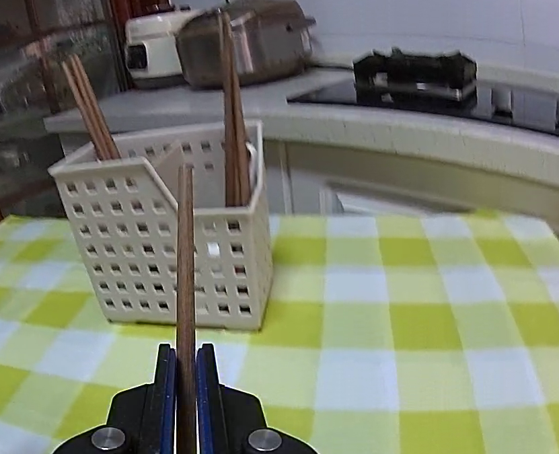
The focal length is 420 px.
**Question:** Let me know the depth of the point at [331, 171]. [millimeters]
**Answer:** It's roughly 628 mm from the lens.

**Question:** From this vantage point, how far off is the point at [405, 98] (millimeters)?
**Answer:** The point at [405, 98] sits about 649 mm away.

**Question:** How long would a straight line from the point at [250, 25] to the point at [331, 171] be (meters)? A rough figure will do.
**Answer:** Roughly 0.45 m.

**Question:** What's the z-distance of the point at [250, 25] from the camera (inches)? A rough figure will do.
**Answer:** Estimated at 34 in.

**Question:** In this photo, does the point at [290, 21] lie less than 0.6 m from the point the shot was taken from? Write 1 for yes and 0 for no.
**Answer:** 0

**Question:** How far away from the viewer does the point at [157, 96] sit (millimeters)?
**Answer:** It's 1010 mm away.

